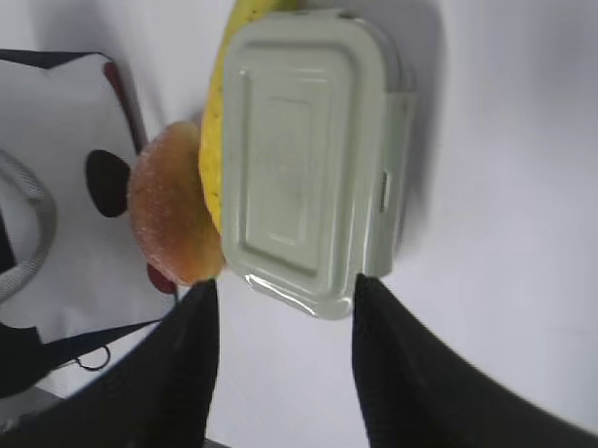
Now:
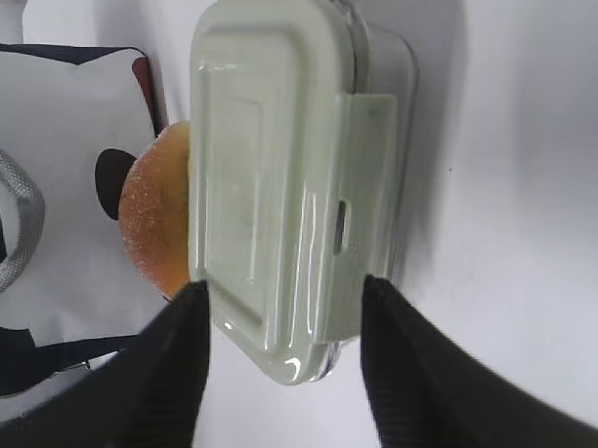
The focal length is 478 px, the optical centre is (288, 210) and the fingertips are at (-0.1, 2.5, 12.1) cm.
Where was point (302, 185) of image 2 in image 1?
[355, 162]
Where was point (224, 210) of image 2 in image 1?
[270, 189]
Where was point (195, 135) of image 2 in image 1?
[235, 129]
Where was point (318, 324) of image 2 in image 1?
[366, 267]
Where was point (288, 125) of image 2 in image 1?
[343, 117]
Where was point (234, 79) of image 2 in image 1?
[281, 83]
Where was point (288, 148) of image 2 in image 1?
[343, 135]
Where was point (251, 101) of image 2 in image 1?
[299, 100]
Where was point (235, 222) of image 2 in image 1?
[283, 196]
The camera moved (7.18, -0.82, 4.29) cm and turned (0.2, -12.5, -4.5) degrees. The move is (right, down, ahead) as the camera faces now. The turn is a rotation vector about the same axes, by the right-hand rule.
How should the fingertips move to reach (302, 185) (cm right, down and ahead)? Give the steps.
Match in image 1: (355, 162)
Lens distortion: small
Corrected for the turn = (355, 162) rotated by (-0.2, 12.5, 4.5) degrees = (470, 171)
Disparity in x = 470 - 302 = 168 px
Pixels from centre = 470 - 288 = 182 px
Depth = (focal length * move right - pixels from centre * move ahead) / disparity = (478 * 7.18 - 182 * 4.29) / 168 = (3432.04 - 780.78) / 168 = 2651.26 / 168 = 15.8 cm
Right of the camera = (x - centre x) * depth / focal length = (302 - 288) * 15.8 / 478 = 0.5 cm
Down from the camera = (y - centre y) * depth / focal length = (185 - 210) * 15.8 / 478 = -0.8 cm
Offset = (right, down, depth) - fingertips = (0.5, -0.8, 15.8) - (-0.1, 2.5, 12.1) = (0.6, -3.3, 3.7) cm
Is that point where the fingertips would close? no
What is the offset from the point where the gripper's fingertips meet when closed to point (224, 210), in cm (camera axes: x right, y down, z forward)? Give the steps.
Match in image 1: (270, 189)
Lens distortion: small
Corrected for the turn = (270, 189) rotated by (-0.2, 12.5, 4.5) degrees = (377, 193)
Disparity in x = 377 - 224 = 153 px
Pixels from centre = 377 - 288 = 89 px
Depth = (focal length * move right - pixels from centre * move ahead) / disparity = (478 * 7.18 - 89 * 4.29) / 153 = (3432.04 - 381.81) / 153 = 3050.23 / 153 = 19.9 cm
Right of the camera = (x - centre x) * depth / focal length = (224 - 288) * 19.9 / 478 = -2.7 cm
Down from the camera = (y - centre y) * depth / focal length = (210 - 210) * 19.9 / 478 = 0.0 cm
Offset = (right, down, depth) - fingertips = (-2.7, 0.0, 19.9) - (-0.1, 2.5, 12.1) = (-2.6, -2.5, 7.8) cm
Is that point where the fingertips would close? no
